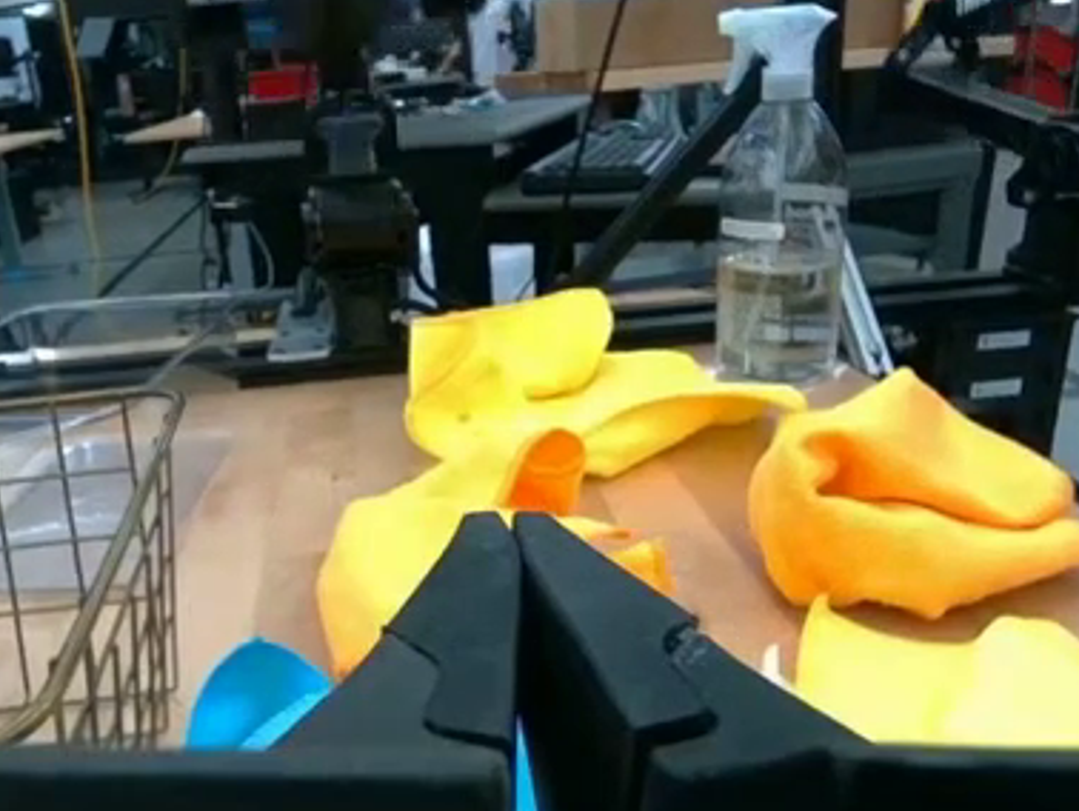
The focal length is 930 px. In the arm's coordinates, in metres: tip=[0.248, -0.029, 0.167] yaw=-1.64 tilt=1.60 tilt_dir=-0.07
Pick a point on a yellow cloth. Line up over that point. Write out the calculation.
Yellow cloth: pixel (1026, 689)
Spot straight below the gripper: below the picture
Offset right in the picture ≈ 0.190 m
Offset up in the picture ≈ 0.181 m
Picture right, in the arm's axes = (cos(yaw), sin(yaw)) = (cos(-1.64), sin(-1.64)) = (-0.069, -0.998)
Picture up, in the arm's axes = (-sin(yaw), cos(yaw)) = (0.998, -0.069)
Move = offset right × picture right + offset up × picture up = 0.190 × (-0.069, -0.998) + 0.181 × (0.998, -0.069) = (0.168, -0.202) m
Goal = tip + move = (0.248, -0.029) + (0.168, -0.202) = (0.416, -0.231) m
Distance to move = √(0.168² + (-0.202)²) = 0.263 m
Lined up to begin with (within 0.02 m)? 0.263 ≥ 0.02, so no
